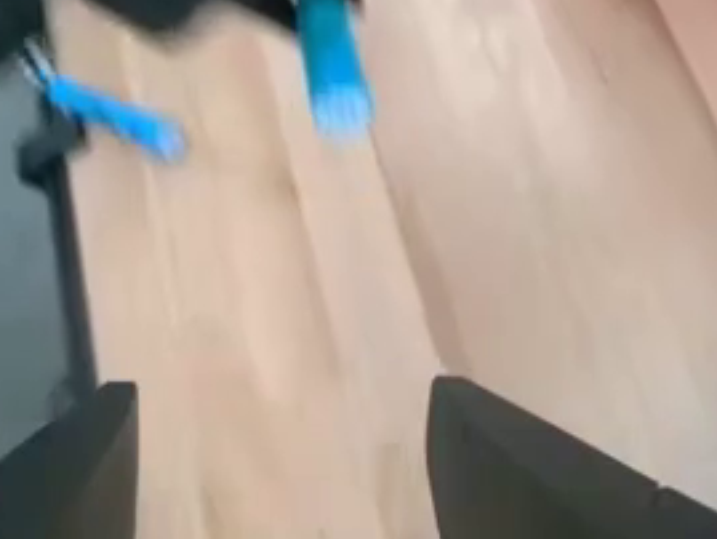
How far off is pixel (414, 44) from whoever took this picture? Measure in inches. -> Roughly 17.7in.
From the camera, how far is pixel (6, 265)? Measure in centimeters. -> Roughly 171.8cm.
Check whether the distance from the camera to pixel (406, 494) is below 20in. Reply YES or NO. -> YES.
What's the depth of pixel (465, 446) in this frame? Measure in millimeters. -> Roughly 95mm.
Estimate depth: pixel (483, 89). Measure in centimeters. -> Roughly 42.6cm.
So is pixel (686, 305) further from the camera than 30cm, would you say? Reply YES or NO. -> YES.
